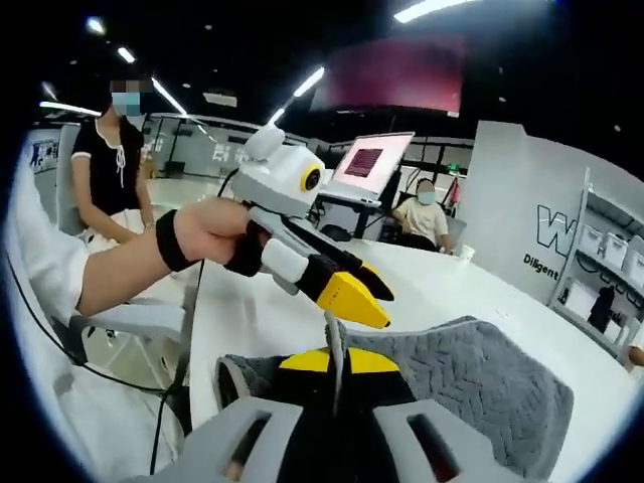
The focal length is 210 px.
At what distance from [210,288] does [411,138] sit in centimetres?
59.7

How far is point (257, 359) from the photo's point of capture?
13.8cm

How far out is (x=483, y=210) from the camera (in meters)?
2.141

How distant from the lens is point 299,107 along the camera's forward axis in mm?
4021

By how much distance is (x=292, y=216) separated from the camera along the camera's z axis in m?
0.205

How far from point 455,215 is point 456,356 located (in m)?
2.625

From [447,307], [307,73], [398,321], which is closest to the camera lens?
[398,321]

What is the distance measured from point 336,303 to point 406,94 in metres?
0.620

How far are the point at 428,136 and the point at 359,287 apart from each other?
4.508 m

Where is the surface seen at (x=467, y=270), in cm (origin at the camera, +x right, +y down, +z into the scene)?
(53.8, 7.5, 73.3)

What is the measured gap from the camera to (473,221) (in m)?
2.257

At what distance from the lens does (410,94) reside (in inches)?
17.87

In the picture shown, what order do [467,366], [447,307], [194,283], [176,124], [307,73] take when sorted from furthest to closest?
[176,124] → [307,73] → [194,283] → [447,307] → [467,366]

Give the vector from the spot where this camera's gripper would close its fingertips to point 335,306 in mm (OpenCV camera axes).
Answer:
(-10, -18, 16)

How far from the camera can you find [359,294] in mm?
139

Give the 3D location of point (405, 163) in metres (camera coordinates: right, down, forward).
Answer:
(1.548, -1.909, 4.155)

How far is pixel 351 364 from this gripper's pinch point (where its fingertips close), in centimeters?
4.0

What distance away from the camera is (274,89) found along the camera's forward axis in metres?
3.207

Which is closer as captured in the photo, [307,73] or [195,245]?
[195,245]

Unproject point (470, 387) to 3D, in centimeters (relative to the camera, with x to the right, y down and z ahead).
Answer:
(12.5, 12.4, 13.4)

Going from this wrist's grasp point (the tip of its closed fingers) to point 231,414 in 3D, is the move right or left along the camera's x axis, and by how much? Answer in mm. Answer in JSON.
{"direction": "left", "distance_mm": 44}

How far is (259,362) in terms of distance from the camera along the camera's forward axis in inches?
5.26

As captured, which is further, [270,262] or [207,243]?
[207,243]

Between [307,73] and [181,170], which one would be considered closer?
[307,73]

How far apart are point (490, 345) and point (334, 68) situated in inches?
39.26

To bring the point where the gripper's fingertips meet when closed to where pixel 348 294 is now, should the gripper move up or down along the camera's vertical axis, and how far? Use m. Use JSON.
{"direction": "up", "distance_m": 0.027}

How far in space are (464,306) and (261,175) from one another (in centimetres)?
42.5
